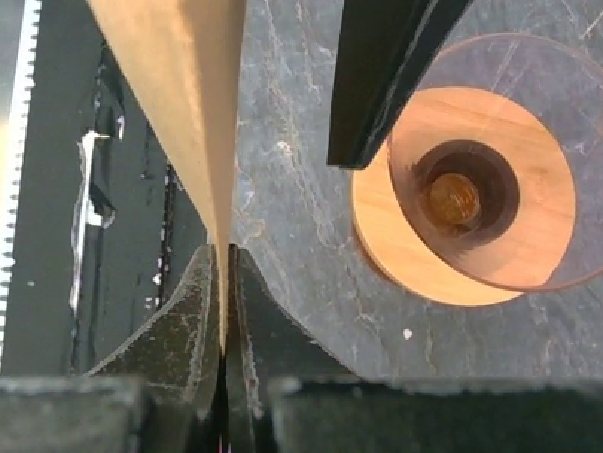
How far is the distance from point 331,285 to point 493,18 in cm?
25.2

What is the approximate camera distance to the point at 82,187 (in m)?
0.47

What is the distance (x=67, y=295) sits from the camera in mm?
462

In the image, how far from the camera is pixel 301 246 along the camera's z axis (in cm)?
48.7

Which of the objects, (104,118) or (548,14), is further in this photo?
(548,14)

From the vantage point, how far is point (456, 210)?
0.37 metres

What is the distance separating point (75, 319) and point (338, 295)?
0.19 meters

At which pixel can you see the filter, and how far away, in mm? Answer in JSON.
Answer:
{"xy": [179, 23], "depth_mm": 98}

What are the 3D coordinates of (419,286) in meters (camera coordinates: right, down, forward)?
(0.060, 0.031, 0.347)

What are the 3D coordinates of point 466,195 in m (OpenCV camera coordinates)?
(0.092, -0.018, 0.375)

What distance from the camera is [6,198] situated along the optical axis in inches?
18.41

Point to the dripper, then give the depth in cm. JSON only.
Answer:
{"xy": [515, 163], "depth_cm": 36.2}

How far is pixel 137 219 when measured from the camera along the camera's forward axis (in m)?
0.48

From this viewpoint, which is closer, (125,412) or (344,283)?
(125,412)

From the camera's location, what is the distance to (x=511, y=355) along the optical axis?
0.49 meters

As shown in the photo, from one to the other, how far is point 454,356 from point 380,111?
390 millimetres

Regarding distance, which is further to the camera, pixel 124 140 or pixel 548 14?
pixel 548 14

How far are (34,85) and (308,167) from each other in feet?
0.74

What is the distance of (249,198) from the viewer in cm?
48.8
